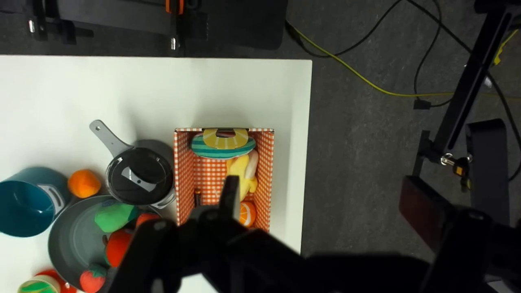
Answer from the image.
Input: For a 40 mm opening, is the orange toy at pixel (84, 184) narrow enough? Yes or no?
Output: No.
Input: How much is the distance from the orange toy at pixel (84, 184) to the dark grey plate at pixel (76, 246)? A rough figure will do.
Output: ~170 mm.
Input: Give the depth of the orange toy at pixel (84, 184) relative to the camera. A rough figure will do.
Output: ~578 mm.
